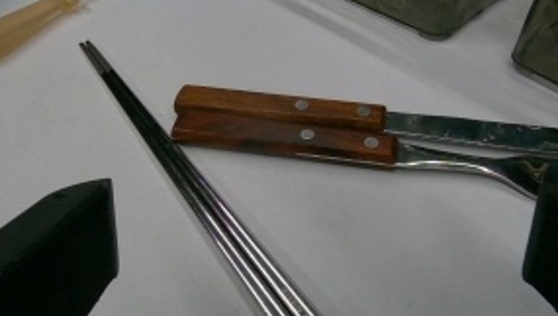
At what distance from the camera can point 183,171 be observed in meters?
0.183

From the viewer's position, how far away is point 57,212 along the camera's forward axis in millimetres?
72

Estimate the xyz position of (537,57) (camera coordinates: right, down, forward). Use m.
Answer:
(0.119, -0.046, 0.196)

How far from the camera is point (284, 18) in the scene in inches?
10.02

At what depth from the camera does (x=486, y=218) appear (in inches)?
6.11

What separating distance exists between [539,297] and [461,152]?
0.063 meters

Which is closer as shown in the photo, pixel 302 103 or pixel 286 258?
pixel 286 258

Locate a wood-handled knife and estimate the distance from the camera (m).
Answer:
[282, 106], 0.190 m

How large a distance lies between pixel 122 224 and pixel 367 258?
0.096 metres

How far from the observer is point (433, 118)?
0.605 ft

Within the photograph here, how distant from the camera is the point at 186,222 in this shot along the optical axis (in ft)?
0.548

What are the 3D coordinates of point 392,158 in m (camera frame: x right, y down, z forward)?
(0.045, 0.000, 0.170)

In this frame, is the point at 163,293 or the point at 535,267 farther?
the point at 163,293

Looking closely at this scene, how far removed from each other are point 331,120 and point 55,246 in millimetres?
134

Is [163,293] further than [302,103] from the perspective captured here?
No

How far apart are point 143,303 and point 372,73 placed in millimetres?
148

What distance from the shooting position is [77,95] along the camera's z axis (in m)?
0.227

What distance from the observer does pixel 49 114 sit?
219mm
